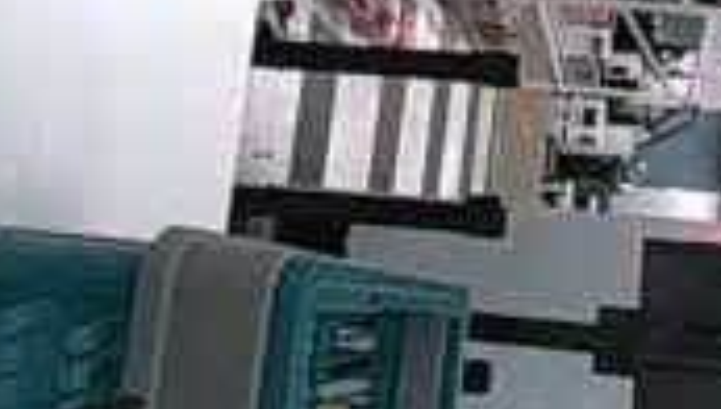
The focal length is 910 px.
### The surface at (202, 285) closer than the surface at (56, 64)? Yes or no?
Yes

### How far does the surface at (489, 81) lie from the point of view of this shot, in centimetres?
180.7

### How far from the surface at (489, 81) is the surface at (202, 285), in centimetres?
155.9

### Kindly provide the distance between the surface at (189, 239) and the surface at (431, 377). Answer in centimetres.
30.3

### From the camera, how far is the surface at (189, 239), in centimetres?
31.2

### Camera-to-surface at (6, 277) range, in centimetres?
32.7

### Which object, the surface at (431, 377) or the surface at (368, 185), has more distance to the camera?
surface at (368, 185)

